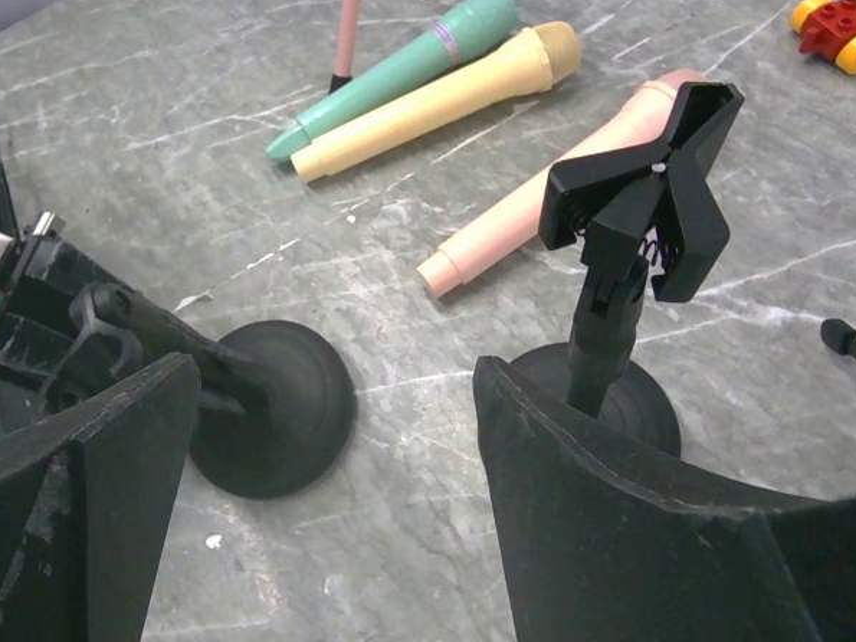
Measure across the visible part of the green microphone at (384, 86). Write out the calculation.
Real span ~ 23.2 cm
Edges: (273, 161), (512, 1)
Span in the image = sqrt((512 - 273)**2 + (161 - 1)**2) = 288 px
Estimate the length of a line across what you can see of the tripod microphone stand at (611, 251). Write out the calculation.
Real span ~ 4.7 cm
Edges: (542, 238), (708, 271)
Span in the image = sqrt((708 - 542)**2 + (271 - 238)**2) = 169 px
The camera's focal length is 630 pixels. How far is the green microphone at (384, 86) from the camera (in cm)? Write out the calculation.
Distance from the camera = focal length * real span / span in the image = 630 * 23.2 / 288 = 50.8 cm
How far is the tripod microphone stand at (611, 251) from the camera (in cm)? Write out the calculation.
Distance from the camera = focal length * real span / span in the image = 630 * 4.7 / 169 = 17.5 cm
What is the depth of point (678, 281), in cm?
17.3
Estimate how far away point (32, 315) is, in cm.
28.2
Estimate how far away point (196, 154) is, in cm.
55.5
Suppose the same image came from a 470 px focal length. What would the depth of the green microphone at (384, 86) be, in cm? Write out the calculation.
Distance from the camera = focal length * real span / span in the image = 470 * 23.2 / 288 = 37.9 cm
